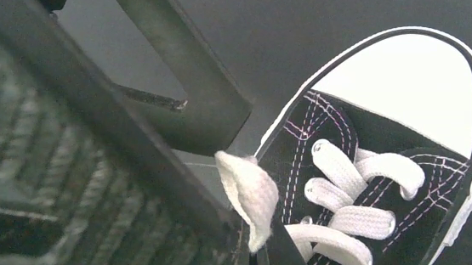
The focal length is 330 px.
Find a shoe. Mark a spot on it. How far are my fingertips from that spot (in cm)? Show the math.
Where the fingertips would meet: at (252, 227), depth ≈ 9.6 cm
Shoe: at (374, 155), depth ≈ 12.9 cm
Forward = object depth - fingertip depth = 12.9 - 9.6 = 3.3 cm
Right of the fingertips ≈ 4.9 cm
Down from the fingertips ≈ -1.6 cm
Distance = √(forward² + right² + down²) = √(3.3² + 4.9² + (-1.6)²) = 6.1 cm
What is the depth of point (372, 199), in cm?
11.6
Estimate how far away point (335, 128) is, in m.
0.142
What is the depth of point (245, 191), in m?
0.087
